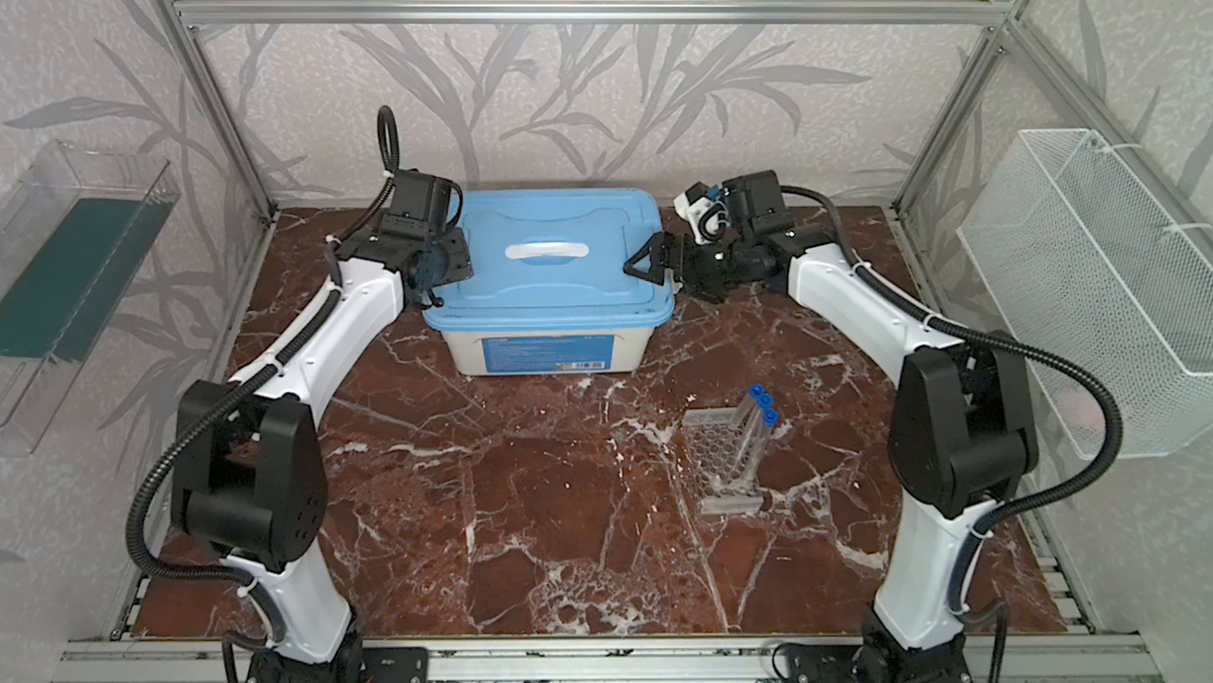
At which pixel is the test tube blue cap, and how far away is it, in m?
(764, 401), 0.804 m
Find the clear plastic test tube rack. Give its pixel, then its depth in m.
(726, 451), 0.911 m
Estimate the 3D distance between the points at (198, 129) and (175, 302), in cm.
27.9
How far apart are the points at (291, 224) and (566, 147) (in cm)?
51.6
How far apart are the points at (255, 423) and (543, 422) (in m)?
0.511
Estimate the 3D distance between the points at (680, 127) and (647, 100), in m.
0.085
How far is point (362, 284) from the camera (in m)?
0.601
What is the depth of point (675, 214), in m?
0.908
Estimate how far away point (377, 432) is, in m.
0.956
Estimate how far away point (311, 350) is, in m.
0.530
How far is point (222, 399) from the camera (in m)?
0.461
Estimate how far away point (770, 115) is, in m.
1.142
